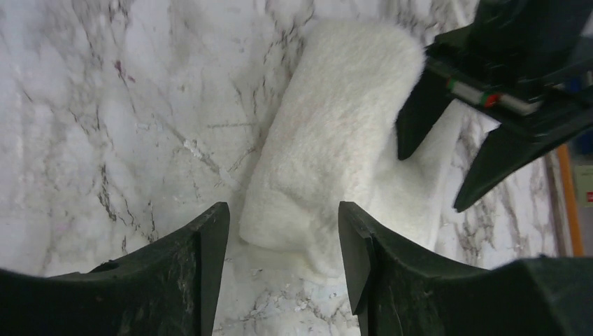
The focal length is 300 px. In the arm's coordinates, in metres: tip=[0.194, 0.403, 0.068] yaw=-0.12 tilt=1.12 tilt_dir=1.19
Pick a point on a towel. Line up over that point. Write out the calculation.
Towel: at (336, 133)
Where the gripper would land: (264, 209)
Error right in the picture ≈ 0.032 m
Error up in the picture ≈ 0.042 m
Picture right, in the arm's axes = (cos(yaw), sin(yaw)) = (cos(-0.12), sin(-0.12)) = (0.993, -0.120)
Picture up, in the arm's axes = (-sin(yaw), cos(yaw)) = (0.120, 0.993)
Move = error right × picture right + error up × picture up = 0.032 × (0.993, -0.120) + 0.042 × (0.120, 0.993) = (0.037, 0.038) m
Target = tip + move = (0.194, 0.403) + (0.037, 0.038) = (0.231, 0.441) m
Distance to move = √(0.037² + 0.038²) = 0.053 m
Lined up before the move (within 0.02 m)? 0.053 ≥ 0.02, so no
